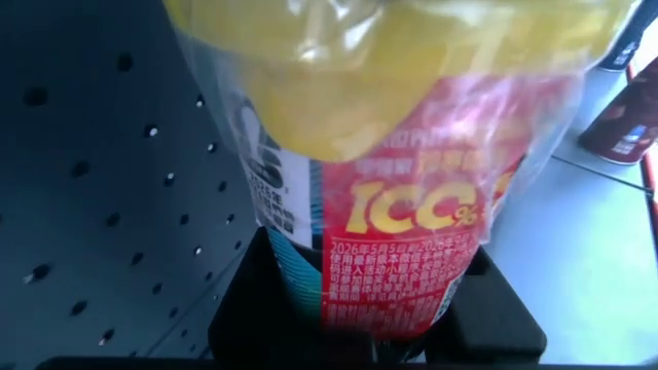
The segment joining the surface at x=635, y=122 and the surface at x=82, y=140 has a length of 19.4 in.
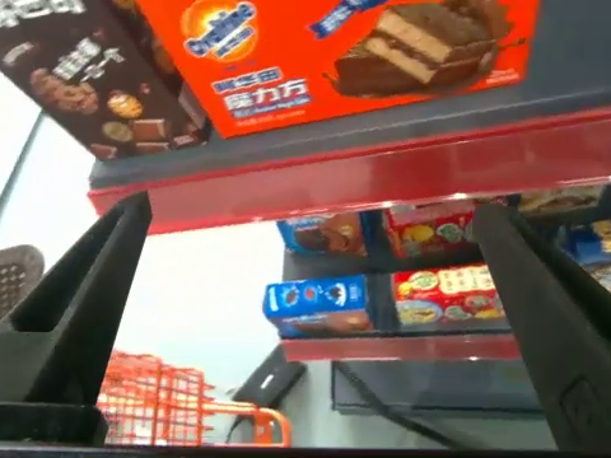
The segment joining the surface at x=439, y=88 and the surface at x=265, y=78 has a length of 3.3 in.
